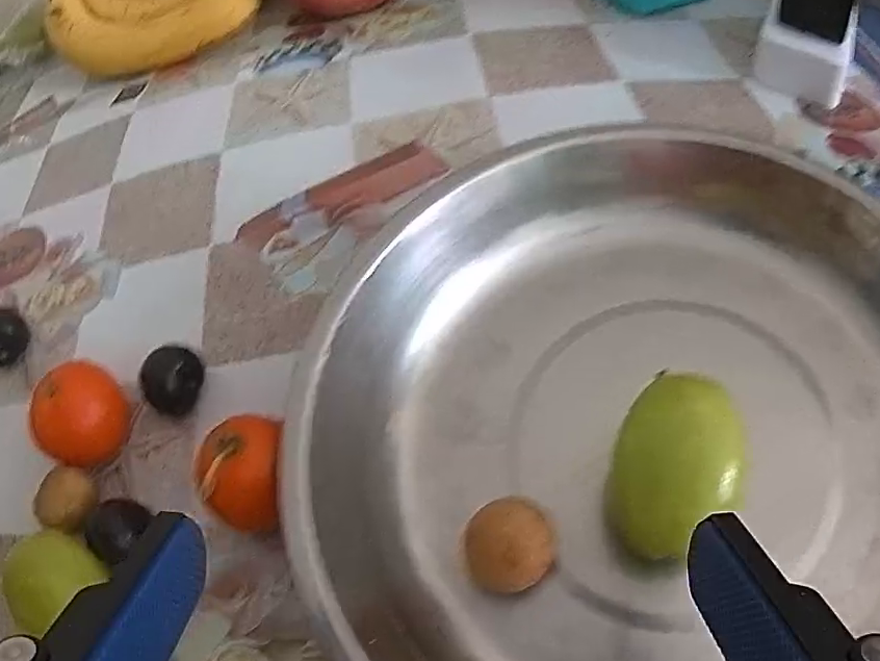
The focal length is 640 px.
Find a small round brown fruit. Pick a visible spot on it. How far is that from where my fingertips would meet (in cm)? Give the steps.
Where the fingertips would meet: pixel (447, 520), depth ≈ 12.9 cm
Small round brown fruit: pixel (508, 544), depth ≈ 16.2 cm
Forward = object depth - fingertip depth = 16.2 - 12.9 = 3.3 cm
Right of the fingertips ≈ 1.6 cm
Down from the fingertips ≈ 1.6 cm
Total distance = √(forward² + right² + down²) = √(3.3² + 1.6² + 1.6²) = 4.0 cm
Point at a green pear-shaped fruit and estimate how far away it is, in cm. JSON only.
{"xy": [674, 461], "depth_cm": 15.2}
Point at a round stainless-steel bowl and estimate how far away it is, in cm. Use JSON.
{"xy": [862, 295], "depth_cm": 19.7}
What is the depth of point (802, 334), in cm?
20.2
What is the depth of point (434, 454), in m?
0.198
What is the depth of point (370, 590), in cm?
16.2
